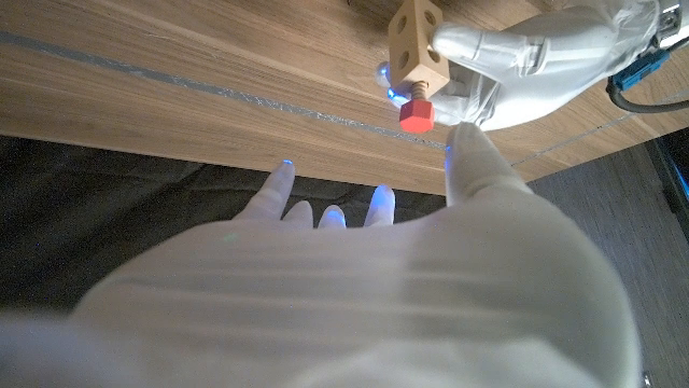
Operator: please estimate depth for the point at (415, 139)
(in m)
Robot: Looks like 0.540 m.
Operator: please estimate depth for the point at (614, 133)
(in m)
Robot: Looks like 0.584 m.
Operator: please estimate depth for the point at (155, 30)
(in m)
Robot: Looks like 0.276 m.
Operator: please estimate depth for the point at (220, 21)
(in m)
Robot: Looks like 0.272 m.
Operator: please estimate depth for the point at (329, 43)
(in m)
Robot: Looks like 0.309 m.
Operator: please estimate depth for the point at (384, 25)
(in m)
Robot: Looks like 0.291 m.
